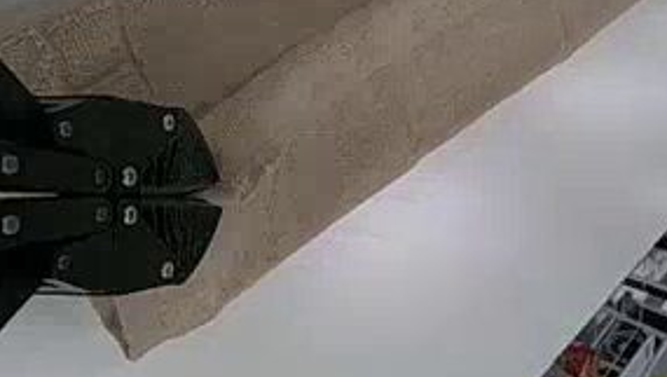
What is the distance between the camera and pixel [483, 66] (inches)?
14.7 inches

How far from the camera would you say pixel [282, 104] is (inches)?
10.7 inches

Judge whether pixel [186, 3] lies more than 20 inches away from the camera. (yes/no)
no

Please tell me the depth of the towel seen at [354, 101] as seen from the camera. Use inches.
12.2 inches

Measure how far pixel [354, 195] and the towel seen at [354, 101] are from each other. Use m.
0.059 meters

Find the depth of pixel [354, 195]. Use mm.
323 millimeters

